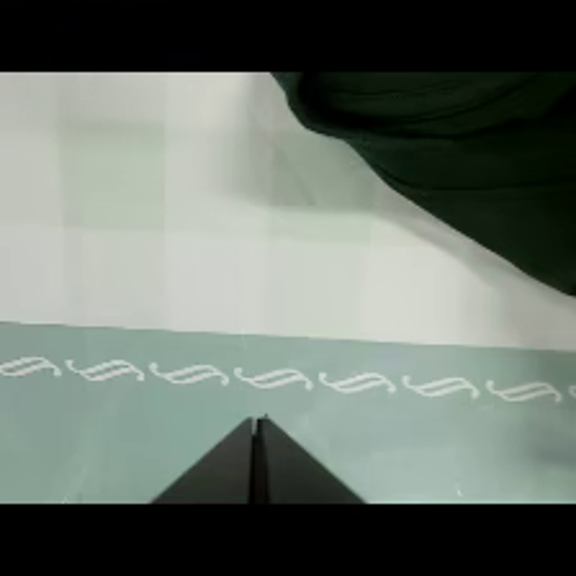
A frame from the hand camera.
| depth reading for the surface at 513,453 | 270 millimeters. |
| depth reading for the surface at 345,415 | 263 millimeters. |
| depth reading for the surface at 474,417 | 264 millimeters. |
